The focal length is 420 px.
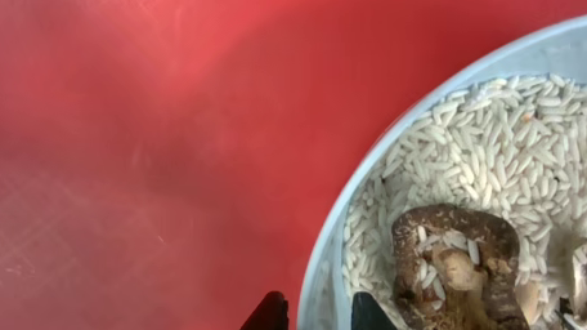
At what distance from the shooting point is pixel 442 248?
114 millimetres

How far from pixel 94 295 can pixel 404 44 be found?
11.9 cm

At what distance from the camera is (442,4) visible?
0.11 meters

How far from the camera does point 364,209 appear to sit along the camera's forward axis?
4.44 inches

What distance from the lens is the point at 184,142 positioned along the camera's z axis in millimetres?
120

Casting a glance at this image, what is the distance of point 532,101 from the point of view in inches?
4.27

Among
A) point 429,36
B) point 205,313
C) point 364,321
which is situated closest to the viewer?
point 364,321

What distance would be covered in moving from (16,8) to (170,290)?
8.9cm

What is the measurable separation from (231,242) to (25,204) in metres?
0.06

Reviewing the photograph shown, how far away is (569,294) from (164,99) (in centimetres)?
13.0

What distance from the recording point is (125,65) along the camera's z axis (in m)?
0.12

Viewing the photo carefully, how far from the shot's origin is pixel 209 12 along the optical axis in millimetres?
111

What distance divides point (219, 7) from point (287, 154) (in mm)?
43

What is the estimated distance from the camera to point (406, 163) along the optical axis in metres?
0.11

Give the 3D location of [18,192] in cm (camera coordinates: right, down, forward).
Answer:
(-8.0, 0.8, 12.6)

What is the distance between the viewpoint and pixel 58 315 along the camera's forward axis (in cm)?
13.6

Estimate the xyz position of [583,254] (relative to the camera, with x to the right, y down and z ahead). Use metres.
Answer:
(0.085, 0.026, 0.117)

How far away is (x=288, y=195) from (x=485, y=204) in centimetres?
5.6

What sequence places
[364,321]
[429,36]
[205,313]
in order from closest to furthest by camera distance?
[364,321] < [429,36] < [205,313]

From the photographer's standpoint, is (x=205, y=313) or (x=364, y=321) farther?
(x=205, y=313)

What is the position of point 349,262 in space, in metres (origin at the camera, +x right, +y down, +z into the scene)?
(0.015, 0.026, 0.113)

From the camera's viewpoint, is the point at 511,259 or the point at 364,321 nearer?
the point at 364,321

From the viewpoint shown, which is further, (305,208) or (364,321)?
(305,208)
